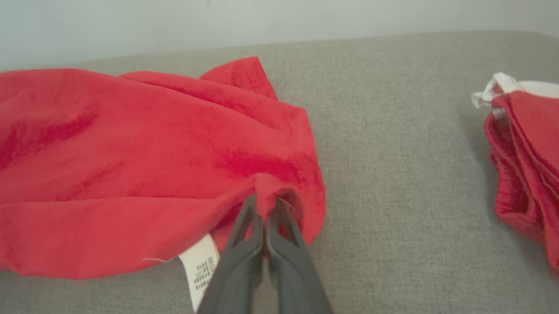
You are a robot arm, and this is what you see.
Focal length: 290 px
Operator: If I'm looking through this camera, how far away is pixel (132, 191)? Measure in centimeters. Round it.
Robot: about 23 centimeters
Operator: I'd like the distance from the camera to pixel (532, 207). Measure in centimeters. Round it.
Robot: about 17 centimeters
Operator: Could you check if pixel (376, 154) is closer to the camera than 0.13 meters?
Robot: no
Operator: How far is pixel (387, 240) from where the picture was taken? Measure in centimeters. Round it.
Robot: about 20 centimeters
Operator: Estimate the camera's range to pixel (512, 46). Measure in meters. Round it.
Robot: about 0.35 meters
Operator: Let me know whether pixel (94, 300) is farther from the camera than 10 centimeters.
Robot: yes
